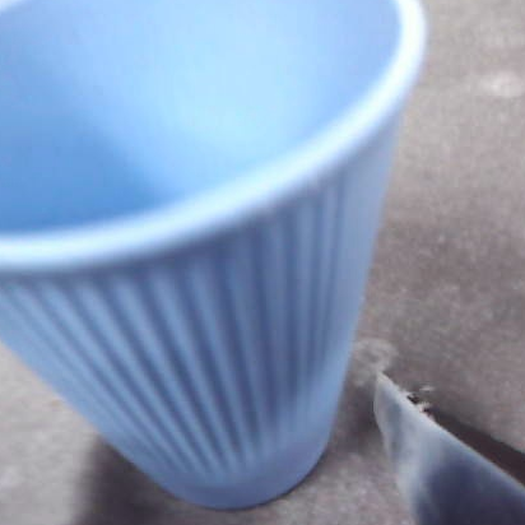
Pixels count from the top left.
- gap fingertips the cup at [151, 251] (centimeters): 8.1
